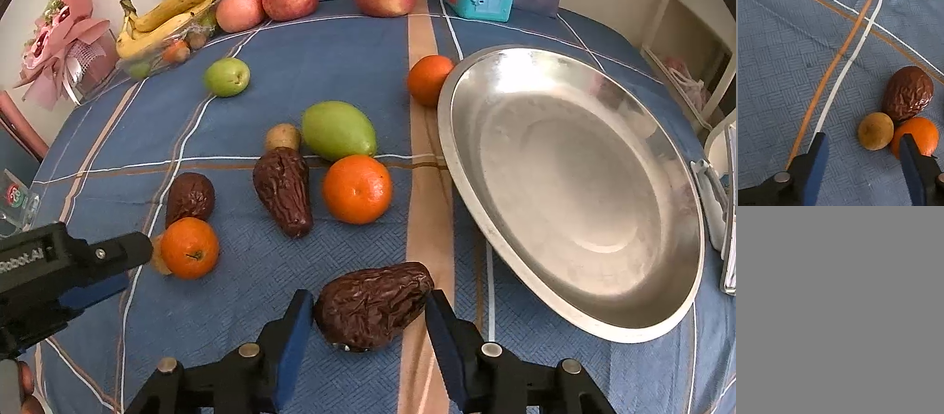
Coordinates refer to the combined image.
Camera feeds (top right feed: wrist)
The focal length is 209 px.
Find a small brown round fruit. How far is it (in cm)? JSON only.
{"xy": [875, 131], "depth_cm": 13.0}
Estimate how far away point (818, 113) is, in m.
0.14
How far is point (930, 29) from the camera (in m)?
0.20
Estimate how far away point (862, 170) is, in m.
0.14
